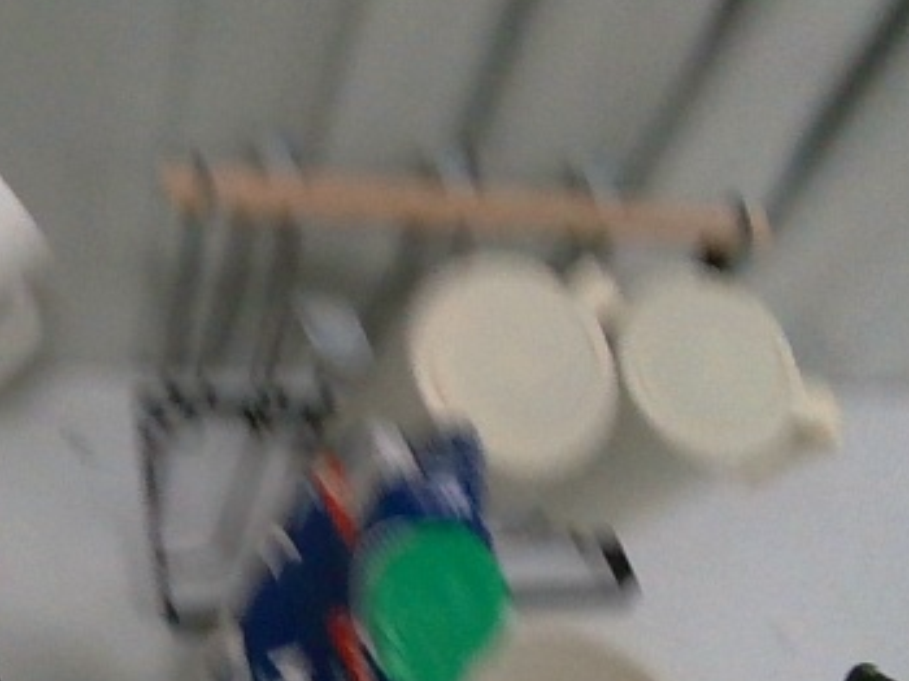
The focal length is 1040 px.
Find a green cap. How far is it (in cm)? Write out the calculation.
Position in the image: (435, 588)
Edge pixels: (380, 665), (479, 535)
Size in the image = sqrt((479 - 380)**2 + (665 - 535)**2) = 163 px
Real size ~ 3.5 cm
Depth = focal length * real size / size in the image = 1040 * 3.5 / 163 = 22.3 cm
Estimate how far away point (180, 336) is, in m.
0.497
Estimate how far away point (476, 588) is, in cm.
21.5
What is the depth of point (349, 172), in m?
0.426
